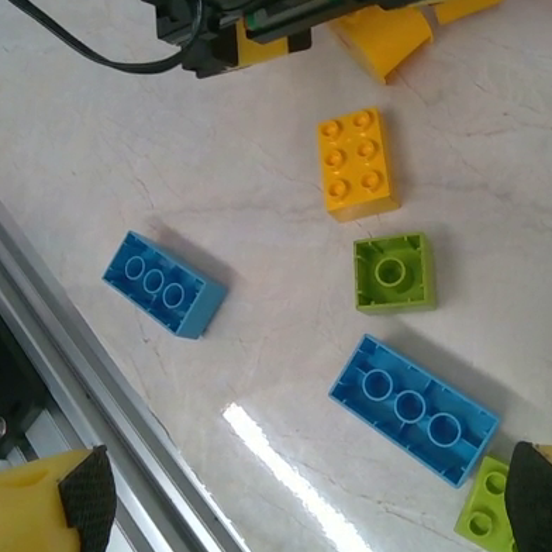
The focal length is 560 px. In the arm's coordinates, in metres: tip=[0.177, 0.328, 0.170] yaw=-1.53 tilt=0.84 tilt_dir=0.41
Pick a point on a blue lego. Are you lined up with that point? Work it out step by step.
Blue lego: at (413, 407)
Spot straight below the gripper: (443, 455)
Error right in the picture: about -0.011 m
Error up in the picture: about 0.018 m
Picture right, in the arm's axes = (cos(yaw), sin(yaw)) = (cos(-1.53), sin(-1.53)) = (0.041, -0.999)
Picture up, in the arm's axes = (-sin(yaw), cos(yaw)) = (0.999, 0.041)
Move = error right * picture right + error up * picture up = -0.011 * (0.041, -0.999) + 0.018 * (0.999, 0.041) = (0.018, 0.012) m
Goal = tip + move = (0.177, 0.328) + (0.018, 0.012) = (0.195, 0.340) m
Distance to move = sqrt(0.018^2 + 0.012^2) = 0.022 m
Lined up (within 0.02 m)? 0.022 >= 0.02, so no
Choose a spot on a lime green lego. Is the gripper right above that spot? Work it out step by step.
Lime green lego: at (394, 272)
Spot straight below the gripper: (443, 455)
Error right in the picture: about -0.016 m
Error up in the picture: about 0.078 m
Picture right, in the arm's axes = (cos(yaw), sin(yaw)) = (cos(-1.53), sin(-1.53)) = (0.041, -0.999)
Picture up, in the arm's axes = (-sin(yaw), cos(yaw)) = (0.999, 0.041)
Move = error right * picture right + error up * picture up = -0.016 * (0.041, -0.999) + 0.078 * (0.999, 0.041) = (0.077, 0.019) m
Goal = tip + move = (0.177, 0.328) + (0.077, 0.019) = (0.254, 0.347) m
Distance to move = sqrt(0.077^2 + 0.019^2) = 0.079 m
Lined up (within 0.02 m)? 0.079 >= 0.02, so no
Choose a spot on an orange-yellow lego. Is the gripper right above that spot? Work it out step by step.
Orange-yellow lego: at (354, 164)
Spot straight below the gripper: (443, 455)
Error right in the picture: about -0.031 m
Error up in the picture: about 0.132 m
Picture right, in the arm's axes = (cos(yaw), sin(yaw)) = (cos(-1.53), sin(-1.53)) = (0.041, -0.999)
Picture up, in the arm's axes = (-sin(yaw), cos(yaw)) = (0.999, 0.041)
Move = error right * picture right + error up * picture up = -0.031 * (0.041, -0.999) + 0.132 * (0.999, 0.041) = (0.131, 0.036) m
Goal = tip + move = (0.177, 0.328) + (0.131, 0.036) = (0.308, 0.364) m
Distance to move = sqrt(0.131^2 + 0.036^2) = 0.136 m
Lined up (within 0.02 m)? 0.136 >= 0.02, so no
